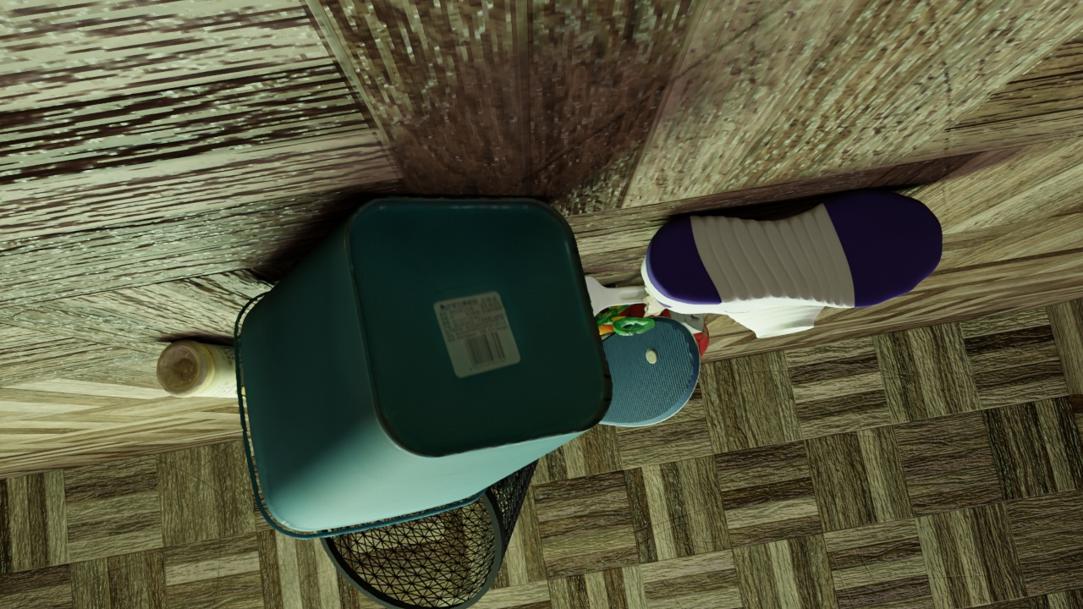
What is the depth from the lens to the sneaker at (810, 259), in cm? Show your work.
Edge pixels: (645, 257), (942, 246)
Actual size across the view: about 24.8 cm
Size in the image = sqrt((942 - 645)^2 + (257 - 246)^2) = 297 px
Focal length: about 780 px
Distance = focal length * actual size / size in the image = 780 * 24.8 / 297 = 65.1 cm
